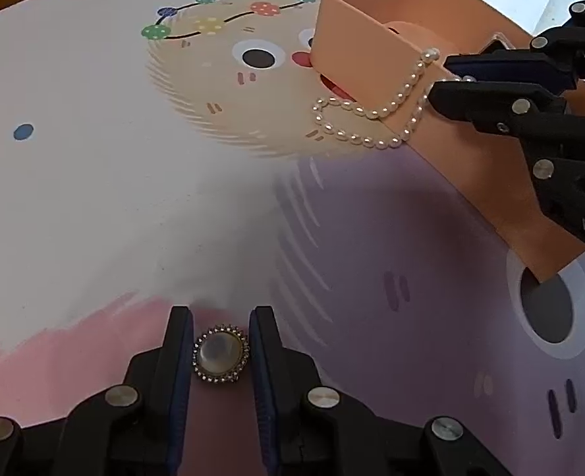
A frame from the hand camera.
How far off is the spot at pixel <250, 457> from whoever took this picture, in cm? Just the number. 11.1
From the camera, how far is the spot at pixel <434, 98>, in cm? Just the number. 15.3
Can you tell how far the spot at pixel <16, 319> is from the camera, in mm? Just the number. 113
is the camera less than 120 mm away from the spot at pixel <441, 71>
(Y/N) N
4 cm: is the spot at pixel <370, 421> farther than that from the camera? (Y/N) Y
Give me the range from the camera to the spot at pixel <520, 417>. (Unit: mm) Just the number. 135
